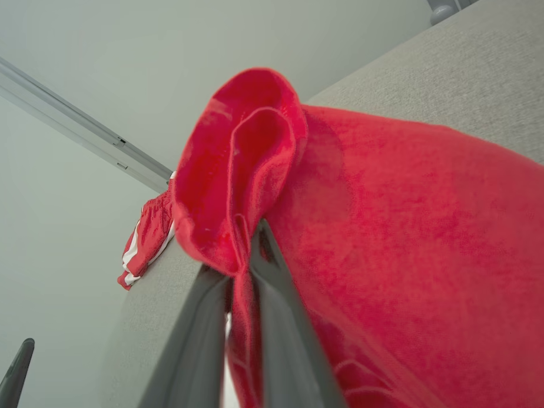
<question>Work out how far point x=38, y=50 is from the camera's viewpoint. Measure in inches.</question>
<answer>30.3</answer>
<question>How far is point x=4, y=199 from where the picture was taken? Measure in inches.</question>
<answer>27.8</answer>
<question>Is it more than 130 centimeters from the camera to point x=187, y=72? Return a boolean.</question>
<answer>False</answer>
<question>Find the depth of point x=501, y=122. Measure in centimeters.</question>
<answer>21.6</answer>
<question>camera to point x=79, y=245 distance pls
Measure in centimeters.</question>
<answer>82.0</answer>
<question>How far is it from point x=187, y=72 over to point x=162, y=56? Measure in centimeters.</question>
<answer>7.5</answer>
